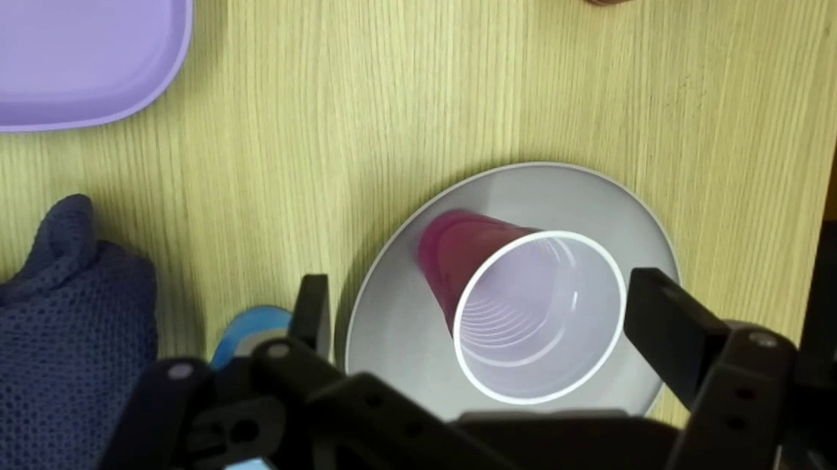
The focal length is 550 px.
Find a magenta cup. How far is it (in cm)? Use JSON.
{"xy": [526, 283], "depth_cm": 35.2}
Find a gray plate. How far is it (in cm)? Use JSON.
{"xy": [546, 196], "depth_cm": 38.8}
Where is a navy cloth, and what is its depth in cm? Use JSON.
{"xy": [31, 347], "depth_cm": 26.8}
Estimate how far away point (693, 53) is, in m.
0.40
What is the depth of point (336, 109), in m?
0.35
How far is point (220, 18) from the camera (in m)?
0.32
